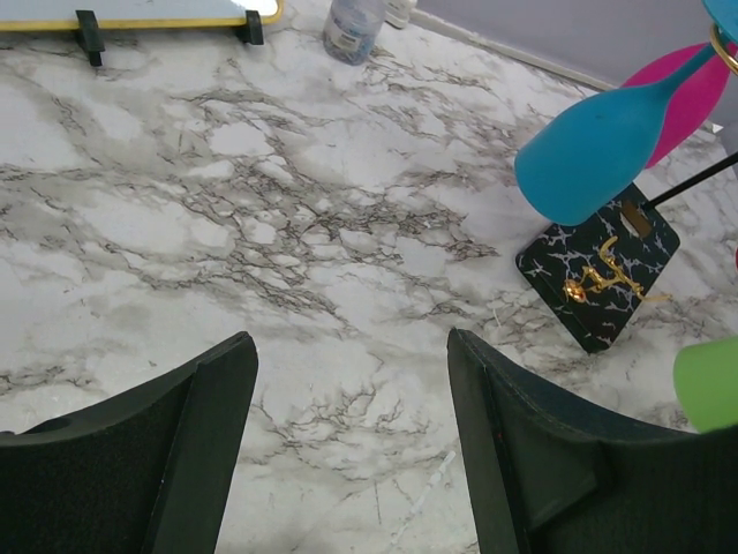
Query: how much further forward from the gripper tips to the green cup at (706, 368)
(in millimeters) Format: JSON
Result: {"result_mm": 82}
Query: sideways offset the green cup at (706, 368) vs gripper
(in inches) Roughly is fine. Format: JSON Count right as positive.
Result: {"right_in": 10}
